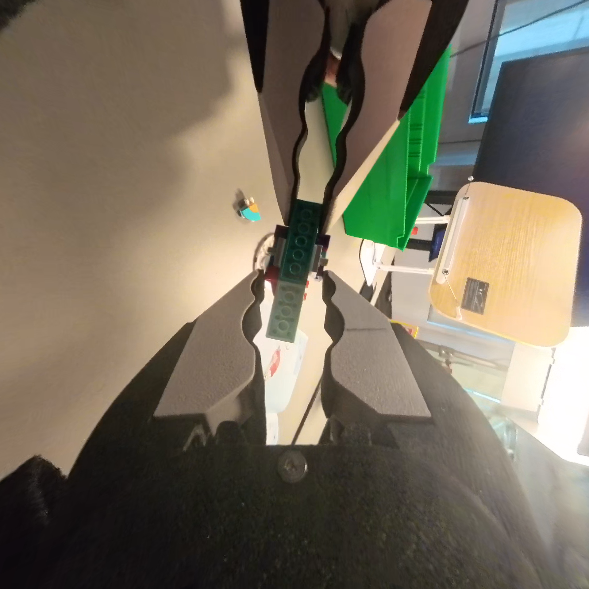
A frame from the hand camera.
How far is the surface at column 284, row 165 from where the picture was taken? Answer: 5.0 inches
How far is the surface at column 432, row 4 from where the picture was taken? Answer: 3.9 inches
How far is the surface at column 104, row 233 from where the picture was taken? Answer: 5.7 inches
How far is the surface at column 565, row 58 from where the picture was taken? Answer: 35.0 inches
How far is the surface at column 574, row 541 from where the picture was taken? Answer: 114.6 inches
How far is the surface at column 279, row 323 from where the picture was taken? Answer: 5.3 inches
